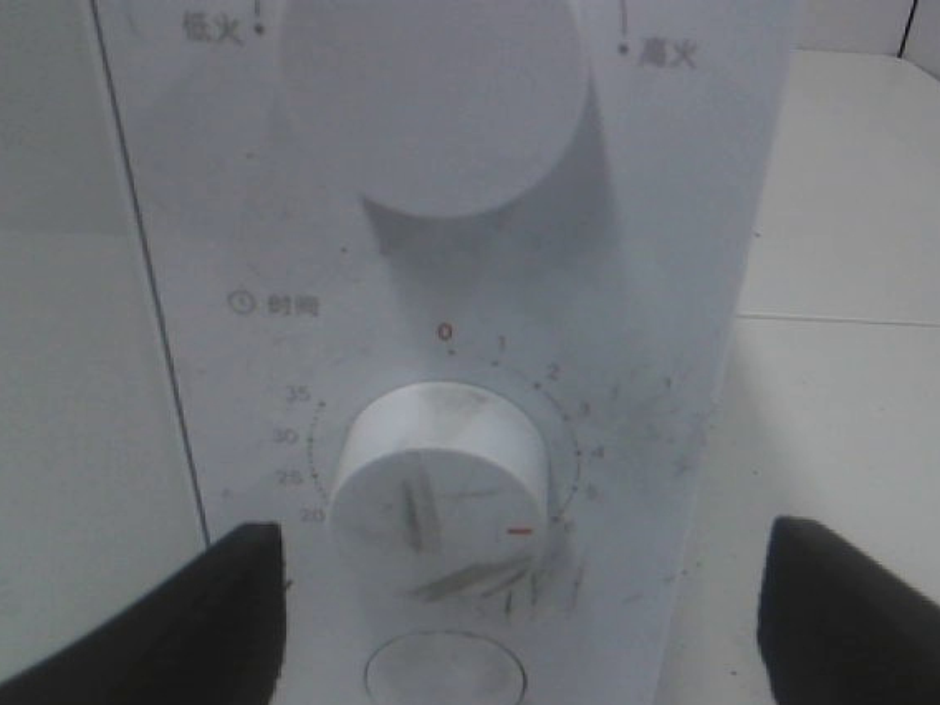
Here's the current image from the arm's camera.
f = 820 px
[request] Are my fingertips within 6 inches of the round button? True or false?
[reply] true
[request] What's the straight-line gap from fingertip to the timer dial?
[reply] 0.9 inches
